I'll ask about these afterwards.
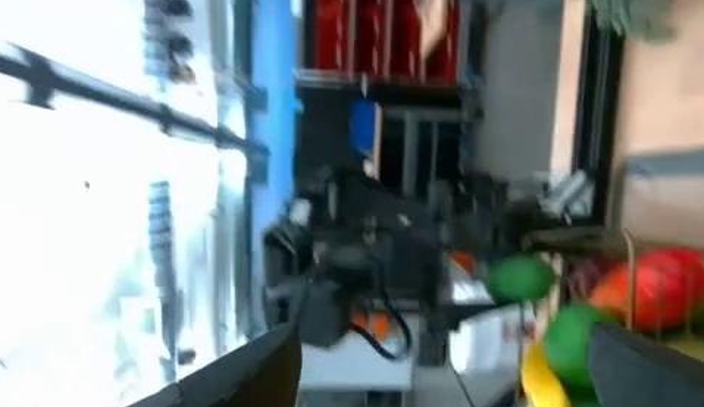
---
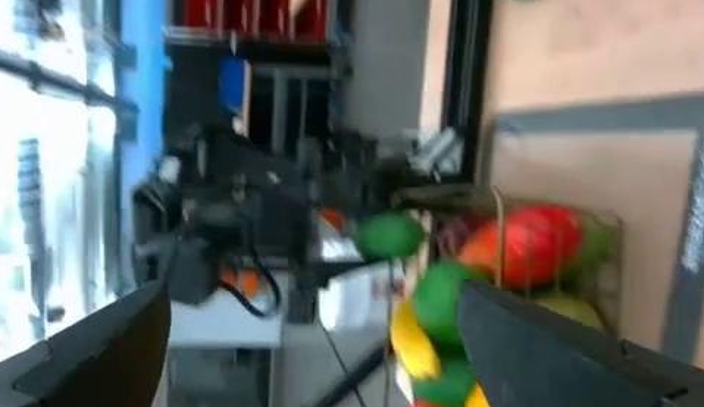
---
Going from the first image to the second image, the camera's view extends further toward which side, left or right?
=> right
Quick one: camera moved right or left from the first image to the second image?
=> right
